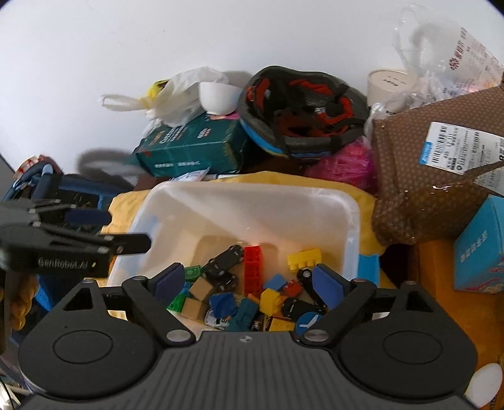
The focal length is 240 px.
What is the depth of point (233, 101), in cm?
44.9
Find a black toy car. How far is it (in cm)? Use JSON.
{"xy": [223, 268], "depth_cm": 35.4}
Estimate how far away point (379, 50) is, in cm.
33.6
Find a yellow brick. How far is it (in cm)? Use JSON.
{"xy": [304, 259], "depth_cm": 32.3}
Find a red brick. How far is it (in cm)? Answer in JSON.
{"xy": [252, 268], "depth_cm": 34.4}
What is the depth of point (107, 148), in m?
0.837
